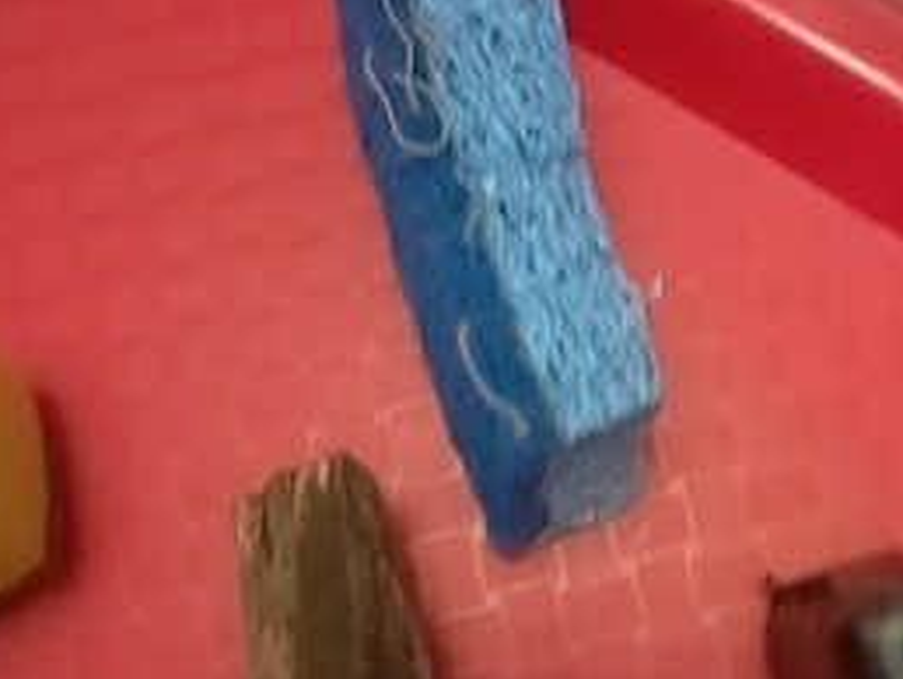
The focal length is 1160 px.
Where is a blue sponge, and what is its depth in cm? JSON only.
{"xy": [453, 29], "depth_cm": 12.7}
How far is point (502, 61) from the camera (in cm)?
12.7
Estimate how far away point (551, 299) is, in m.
0.122
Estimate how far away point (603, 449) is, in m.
0.128
